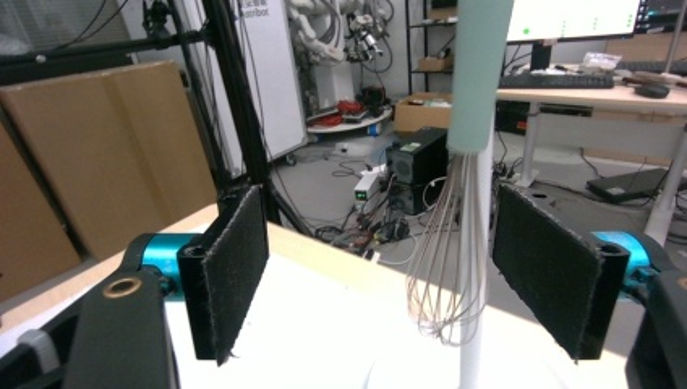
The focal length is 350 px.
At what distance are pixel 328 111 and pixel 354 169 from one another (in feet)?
2.847

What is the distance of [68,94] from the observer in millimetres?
1603

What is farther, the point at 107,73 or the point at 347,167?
the point at 347,167

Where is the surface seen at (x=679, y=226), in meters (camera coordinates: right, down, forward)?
(1.499, 0.144, 1.560)

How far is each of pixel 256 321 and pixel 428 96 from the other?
2.755 m

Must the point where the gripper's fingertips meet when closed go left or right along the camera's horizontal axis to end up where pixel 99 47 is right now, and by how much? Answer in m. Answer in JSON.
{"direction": "left", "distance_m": 0.791}

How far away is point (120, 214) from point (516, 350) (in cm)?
204.6

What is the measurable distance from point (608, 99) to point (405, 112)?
5.327ft

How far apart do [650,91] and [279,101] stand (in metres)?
2.082

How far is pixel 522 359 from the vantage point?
1.261 feet

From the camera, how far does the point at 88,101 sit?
1.663m

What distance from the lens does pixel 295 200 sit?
88.38 inches

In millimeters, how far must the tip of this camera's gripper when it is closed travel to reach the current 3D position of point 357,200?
1835

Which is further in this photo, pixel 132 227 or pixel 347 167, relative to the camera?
pixel 347 167

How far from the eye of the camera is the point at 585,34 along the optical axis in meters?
1.365

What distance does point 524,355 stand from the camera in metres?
0.388

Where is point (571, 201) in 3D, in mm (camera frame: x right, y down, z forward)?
(1168, 41, 1796)

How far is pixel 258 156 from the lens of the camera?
1620 mm

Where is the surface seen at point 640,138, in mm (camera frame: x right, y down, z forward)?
(1286, -239, 1511)

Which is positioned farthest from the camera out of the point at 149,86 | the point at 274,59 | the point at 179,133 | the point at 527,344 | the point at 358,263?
the point at 274,59

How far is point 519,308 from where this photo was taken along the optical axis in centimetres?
125.9

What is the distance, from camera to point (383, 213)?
191.3cm

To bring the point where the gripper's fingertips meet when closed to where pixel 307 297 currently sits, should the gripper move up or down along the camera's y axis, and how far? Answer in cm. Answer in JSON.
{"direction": "down", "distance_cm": 14.8}

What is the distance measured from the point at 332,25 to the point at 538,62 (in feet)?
5.939

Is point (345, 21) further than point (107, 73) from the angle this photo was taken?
Yes

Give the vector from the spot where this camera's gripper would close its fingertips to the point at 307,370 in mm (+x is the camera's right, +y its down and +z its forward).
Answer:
(-52, 204, 307)

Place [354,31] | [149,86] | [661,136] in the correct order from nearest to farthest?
[661,136], [149,86], [354,31]
